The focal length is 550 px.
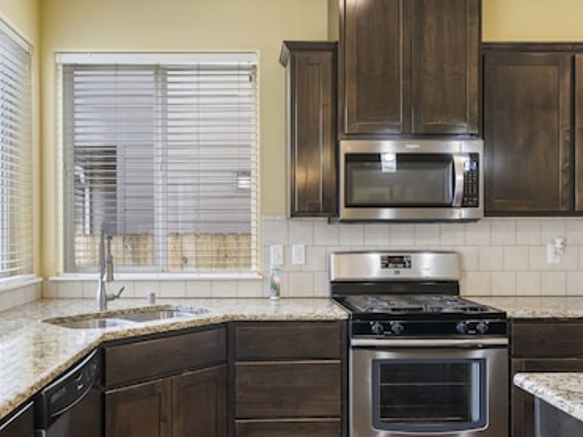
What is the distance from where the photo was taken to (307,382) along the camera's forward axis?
2737 mm

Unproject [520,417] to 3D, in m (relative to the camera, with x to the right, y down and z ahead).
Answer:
(1.16, 1.01, 2.84)

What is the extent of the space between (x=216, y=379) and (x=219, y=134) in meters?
1.53

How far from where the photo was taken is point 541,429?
5.00ft

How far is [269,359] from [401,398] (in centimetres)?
69

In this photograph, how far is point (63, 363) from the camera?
5.40 ft

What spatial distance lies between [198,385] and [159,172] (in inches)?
55.3

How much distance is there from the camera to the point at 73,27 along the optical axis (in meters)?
3.30

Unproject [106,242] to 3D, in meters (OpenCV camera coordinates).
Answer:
(-0.98, 0.13, 2.82)

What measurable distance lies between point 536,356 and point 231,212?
1.86m

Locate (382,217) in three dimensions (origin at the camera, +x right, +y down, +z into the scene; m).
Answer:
(0.49, 0.00, 3.05)

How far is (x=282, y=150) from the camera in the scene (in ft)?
11.2

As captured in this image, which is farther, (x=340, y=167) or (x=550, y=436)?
(x=340, y=167)

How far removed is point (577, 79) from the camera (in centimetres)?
328

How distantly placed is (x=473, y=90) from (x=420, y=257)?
98cm

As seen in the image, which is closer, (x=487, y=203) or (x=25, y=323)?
(x=25, y=323)

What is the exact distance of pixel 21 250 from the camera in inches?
118

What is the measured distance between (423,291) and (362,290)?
372 mm

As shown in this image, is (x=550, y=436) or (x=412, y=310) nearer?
(x=550, y=436)

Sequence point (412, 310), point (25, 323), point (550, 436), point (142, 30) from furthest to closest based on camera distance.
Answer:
1. point (142, 30)
2. point (412, 310)
3. point (25, 323)
4. point (550, 436)

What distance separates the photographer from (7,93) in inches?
114

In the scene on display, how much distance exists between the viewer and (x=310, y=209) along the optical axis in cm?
311

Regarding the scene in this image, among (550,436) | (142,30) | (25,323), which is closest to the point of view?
(550,436)
